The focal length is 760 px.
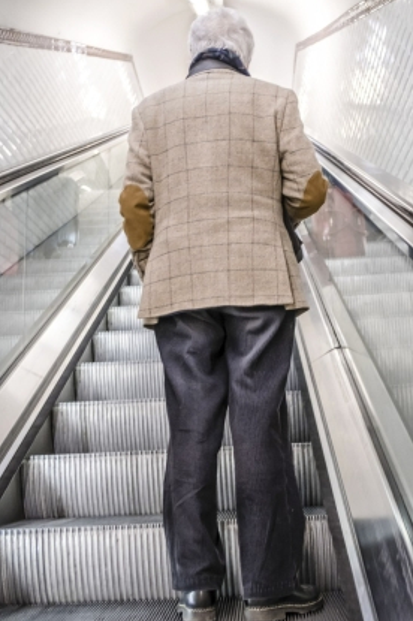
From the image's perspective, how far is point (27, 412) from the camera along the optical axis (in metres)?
2.76

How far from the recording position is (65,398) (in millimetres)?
3223

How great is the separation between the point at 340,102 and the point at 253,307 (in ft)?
20.6

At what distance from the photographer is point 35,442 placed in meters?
2.74

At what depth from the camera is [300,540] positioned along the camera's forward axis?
1923 mm

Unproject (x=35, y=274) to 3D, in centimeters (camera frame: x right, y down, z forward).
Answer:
(-77, -16, 345)

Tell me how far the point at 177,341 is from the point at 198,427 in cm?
22

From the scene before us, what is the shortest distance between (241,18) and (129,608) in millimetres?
1621

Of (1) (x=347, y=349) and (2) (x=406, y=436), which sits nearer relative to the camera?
(2) (x=406, y=436)

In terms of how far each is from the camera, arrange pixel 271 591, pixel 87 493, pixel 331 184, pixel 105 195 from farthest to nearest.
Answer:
pixel 105 195
pixel 331 184
pixel 87 493
pixel 271 591

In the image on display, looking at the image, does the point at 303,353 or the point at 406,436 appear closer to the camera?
the point at 406,436

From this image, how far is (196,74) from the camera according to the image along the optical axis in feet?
6.55

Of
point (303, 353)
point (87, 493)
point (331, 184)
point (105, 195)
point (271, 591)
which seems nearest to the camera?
point (271, 591)

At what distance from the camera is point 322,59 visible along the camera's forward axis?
869 cm

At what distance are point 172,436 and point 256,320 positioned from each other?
1.22 ft

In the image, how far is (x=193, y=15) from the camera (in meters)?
10.8

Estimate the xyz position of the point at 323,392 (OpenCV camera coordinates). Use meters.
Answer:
(0.40, 0.28, 2.59)

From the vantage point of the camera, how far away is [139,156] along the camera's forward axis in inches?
77.7

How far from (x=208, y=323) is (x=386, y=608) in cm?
77

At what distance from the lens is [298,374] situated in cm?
308

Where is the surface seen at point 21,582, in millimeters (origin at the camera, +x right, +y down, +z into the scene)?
(-503, 743, 2104)

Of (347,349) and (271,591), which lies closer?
(271,591)

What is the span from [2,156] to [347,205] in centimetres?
330
